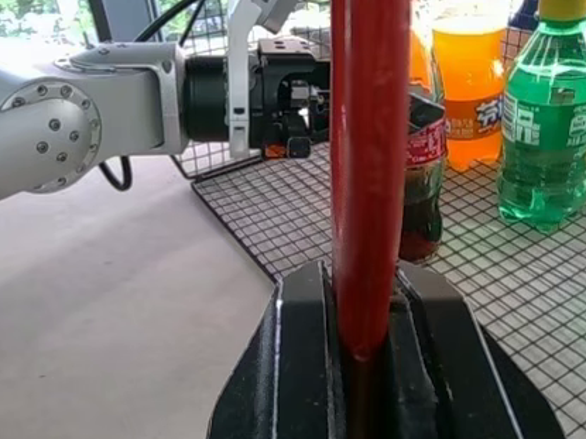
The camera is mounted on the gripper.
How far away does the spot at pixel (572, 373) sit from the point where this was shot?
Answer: 27.7 centimetres
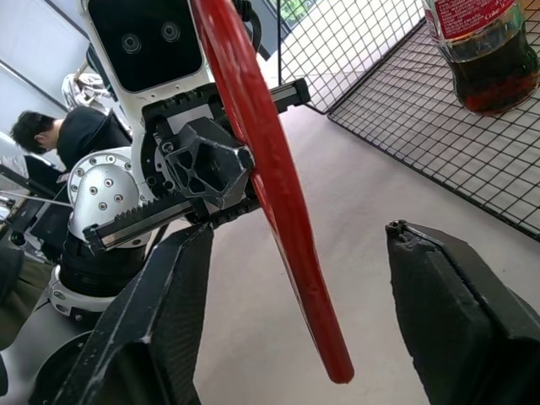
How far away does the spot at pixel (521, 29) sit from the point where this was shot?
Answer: 21.4 centimetres
